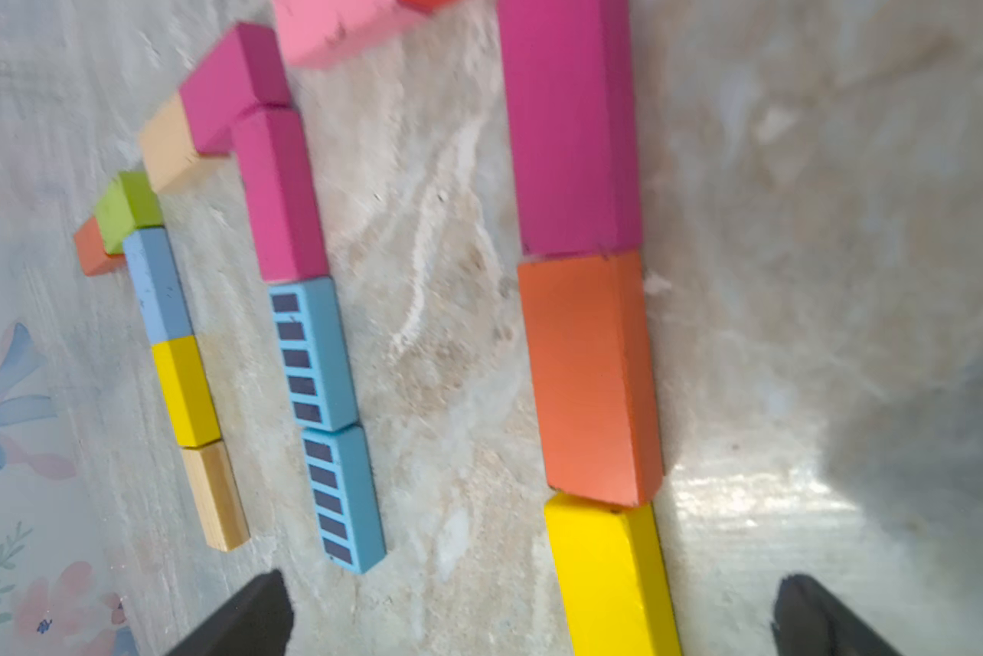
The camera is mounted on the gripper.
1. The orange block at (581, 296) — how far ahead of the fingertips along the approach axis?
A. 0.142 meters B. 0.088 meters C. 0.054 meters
C. 0.054 meters
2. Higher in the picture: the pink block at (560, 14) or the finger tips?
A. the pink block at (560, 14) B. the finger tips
A. the pink block at (560, 14)
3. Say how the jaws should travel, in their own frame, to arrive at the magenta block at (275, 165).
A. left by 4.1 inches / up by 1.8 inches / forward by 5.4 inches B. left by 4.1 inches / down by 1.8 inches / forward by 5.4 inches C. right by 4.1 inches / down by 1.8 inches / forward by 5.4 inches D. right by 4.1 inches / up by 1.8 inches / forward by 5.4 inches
A. left by 4.1 inches / up by 1.8 inches / forward by 5.4 inches
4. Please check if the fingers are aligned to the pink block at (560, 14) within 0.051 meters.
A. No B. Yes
A. No
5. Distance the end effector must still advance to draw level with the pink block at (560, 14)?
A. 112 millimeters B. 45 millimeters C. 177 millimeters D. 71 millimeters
D. 71 millimeters
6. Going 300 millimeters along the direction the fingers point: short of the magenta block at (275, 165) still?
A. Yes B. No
B. No
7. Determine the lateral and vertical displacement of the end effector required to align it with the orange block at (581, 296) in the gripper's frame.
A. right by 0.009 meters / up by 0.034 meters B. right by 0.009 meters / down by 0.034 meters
A. right by 0.009 meters / up by 0.034 meters
